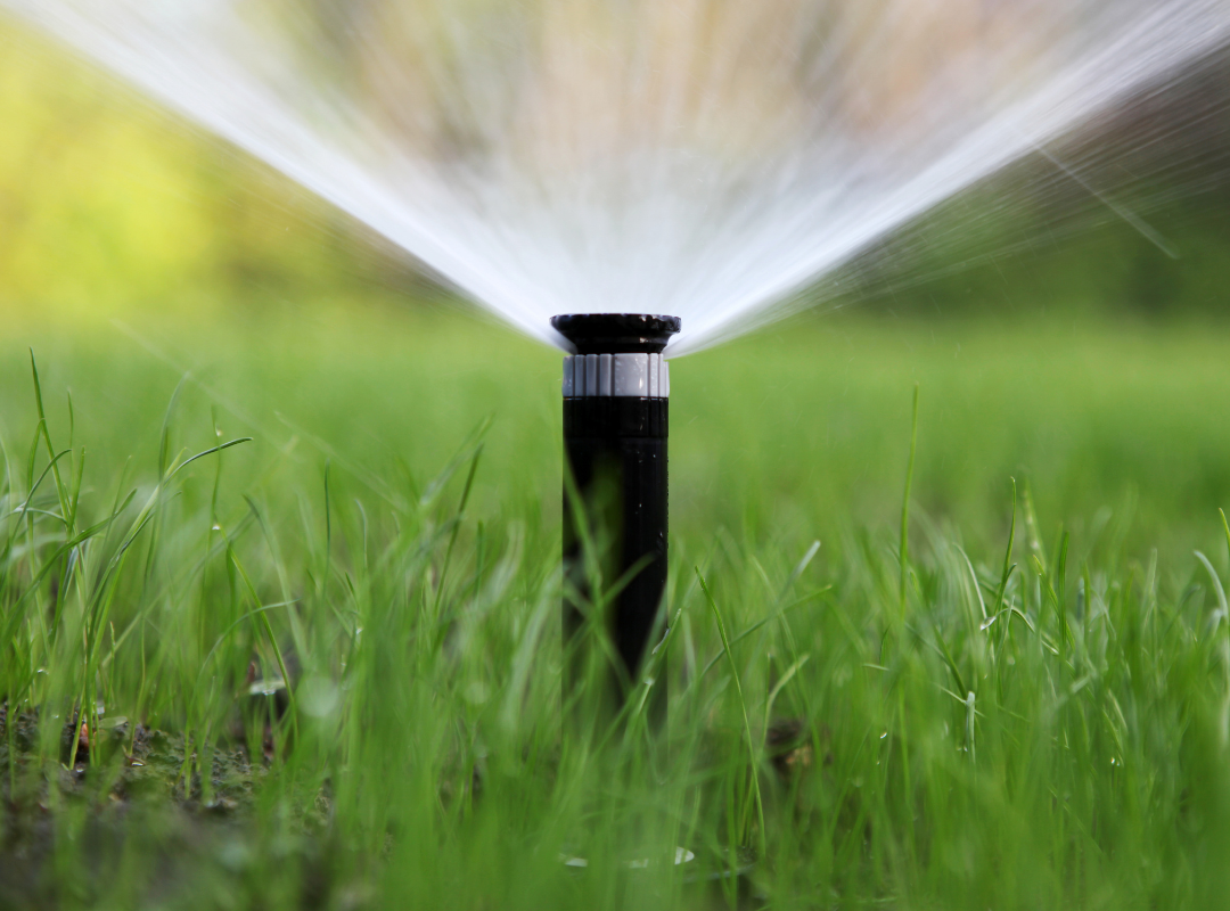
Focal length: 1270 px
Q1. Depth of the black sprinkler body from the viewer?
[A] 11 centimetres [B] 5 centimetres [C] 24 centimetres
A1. C

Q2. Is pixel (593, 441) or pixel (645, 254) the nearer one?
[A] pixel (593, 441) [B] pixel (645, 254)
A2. A

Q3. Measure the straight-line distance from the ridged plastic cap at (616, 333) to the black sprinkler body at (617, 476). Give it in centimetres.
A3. 3 centimetres

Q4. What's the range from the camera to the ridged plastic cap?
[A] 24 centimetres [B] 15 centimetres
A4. A

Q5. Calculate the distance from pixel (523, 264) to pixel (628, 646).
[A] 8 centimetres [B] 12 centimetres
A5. B

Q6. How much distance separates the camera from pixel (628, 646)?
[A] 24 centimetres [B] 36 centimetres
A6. A

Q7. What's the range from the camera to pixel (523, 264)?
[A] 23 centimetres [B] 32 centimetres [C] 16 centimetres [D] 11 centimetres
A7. B

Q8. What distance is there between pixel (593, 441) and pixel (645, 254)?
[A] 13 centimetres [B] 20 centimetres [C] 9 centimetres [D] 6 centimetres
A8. C

